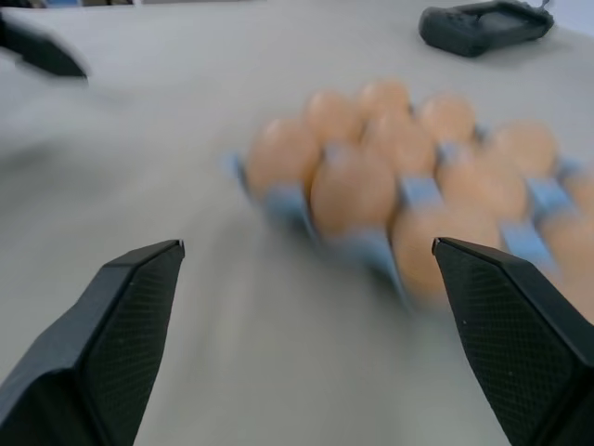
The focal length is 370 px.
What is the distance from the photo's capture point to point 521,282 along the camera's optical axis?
0.222ft

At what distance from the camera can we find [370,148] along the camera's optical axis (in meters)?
0.200

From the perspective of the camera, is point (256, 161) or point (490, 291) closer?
point (490, 291)

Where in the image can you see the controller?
(483,24)

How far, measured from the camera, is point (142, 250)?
87mm

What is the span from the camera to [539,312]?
0.202 ft

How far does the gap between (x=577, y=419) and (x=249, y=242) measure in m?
0.150

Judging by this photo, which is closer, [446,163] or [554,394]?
[554,394]

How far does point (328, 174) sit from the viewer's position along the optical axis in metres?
0.171

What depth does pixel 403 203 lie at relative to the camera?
0.165 meters

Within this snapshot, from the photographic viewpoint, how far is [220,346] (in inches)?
5.71

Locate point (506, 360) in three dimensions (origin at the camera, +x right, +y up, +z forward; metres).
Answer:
(0.041, -0.026, 0.069)

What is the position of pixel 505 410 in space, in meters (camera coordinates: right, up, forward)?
(0.041, -0.036, 0.069)

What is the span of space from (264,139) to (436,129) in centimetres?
11.5

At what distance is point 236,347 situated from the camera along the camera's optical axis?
0.146 m

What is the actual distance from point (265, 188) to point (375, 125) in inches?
3.19

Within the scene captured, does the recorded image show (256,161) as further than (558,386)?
Yes
